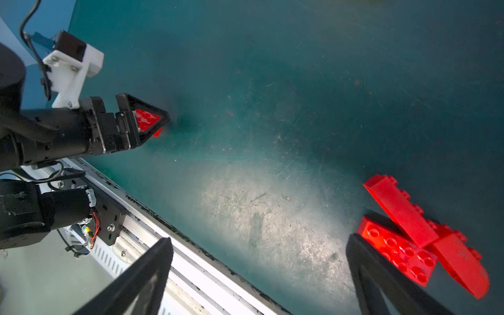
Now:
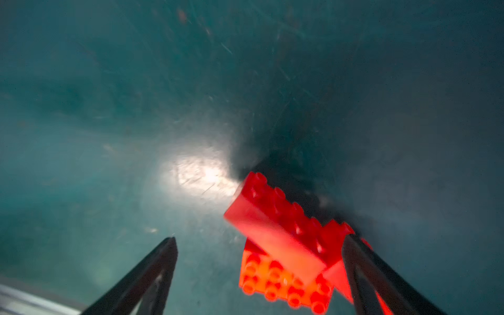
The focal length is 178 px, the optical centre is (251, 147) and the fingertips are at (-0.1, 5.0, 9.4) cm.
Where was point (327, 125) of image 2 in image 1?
[436, 157]
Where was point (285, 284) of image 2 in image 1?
[398, 251]
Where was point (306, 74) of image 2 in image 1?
[427, 126]
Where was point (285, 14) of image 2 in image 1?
[420, 95]
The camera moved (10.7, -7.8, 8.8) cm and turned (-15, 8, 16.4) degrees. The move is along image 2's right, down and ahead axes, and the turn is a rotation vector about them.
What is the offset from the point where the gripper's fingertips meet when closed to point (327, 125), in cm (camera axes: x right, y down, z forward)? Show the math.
In image 1: (436, 157)
Lens distortion: small
Corrected for the turn = (436, 157) rotated by (15, -8, -16.4) degrees = (388, 66)
Parallax in x = 388 - 327 = 61 px
Pixels from centre = 388 - 251 = 137 px
Depth = (focal length · move right - pixels from centre · move ahead) / parallax = (178 · 10.7 - 137 · 8.8) / 61 = (1904.6 - 1205.6) / 61 = 699 / 61 = 11.5 cm
Right of the camera = (x - centre x) · depth / focal length = (327 - 251) · 11.5 / 178 = 4.9 cm
Down from the camera = (y - centre y) · depth / focal length = (125 - 147) · 11.5 / 178 = -1.4 cm
From the fingertips = (right, down, depth) - fingertips = (4.9, -1.4, 11.5) - (-0.1, 5.0, 9.4) = (5.0, -6.4, 2.1) cm
Between the fingers? no
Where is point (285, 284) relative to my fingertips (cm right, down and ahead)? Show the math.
In image 1: (398, 251)
Lens distortion: small
Corrected for the turn = (398, 251) rotated by (15, -8, -16.4) degrees = (364, 156)
Parallax in y = 156 - 284 = -128 px
Pixels from centre = 156 - 147 = 9 px
Depth = (focal length · move down - pixels from centre · move ahead) / parallax = (178 · (-7.8) - 9 · 8.8) / (-128) = (-1388.4 - 79.2) / (-128) = -1467.6 / (-128) = 11.5 cm
Right of the camera ≈ 2.2 cm
Down from the camera ≈ 8.4 cm
From the fingertips = (right, down, depth) - fingertips = (2.2, 8.4, 11.5) - (-0.1, 5.0, 9.4) = (2.3, 3.4, 2.1) cm
Between the fingers? no
